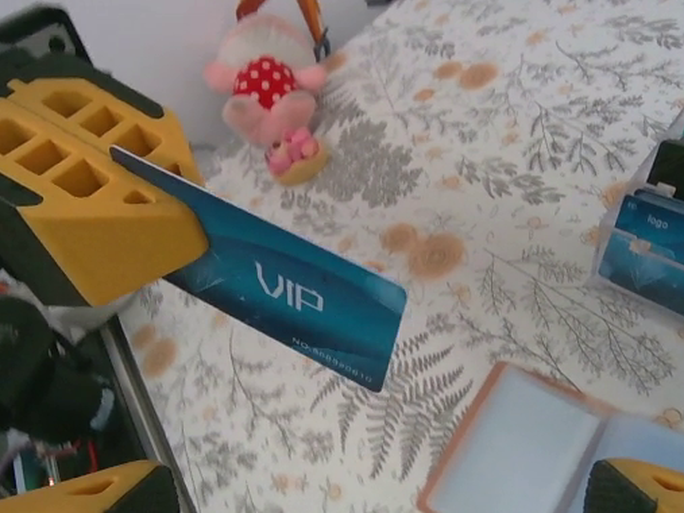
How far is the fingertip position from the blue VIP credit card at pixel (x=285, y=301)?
6.8 cm.
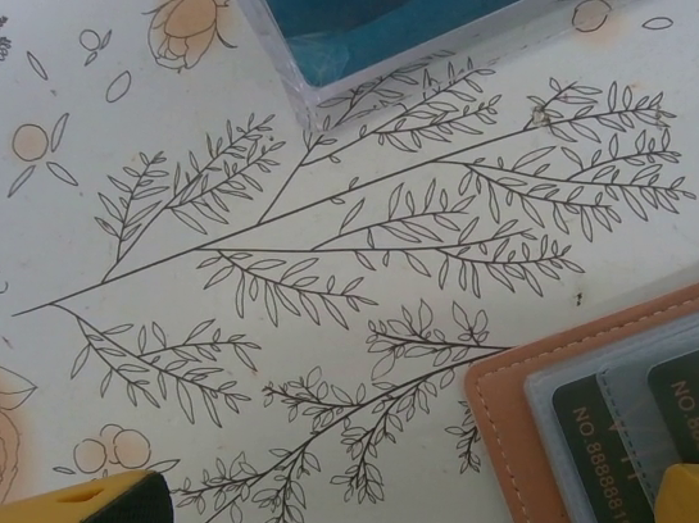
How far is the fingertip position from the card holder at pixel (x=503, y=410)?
2.7 cm.
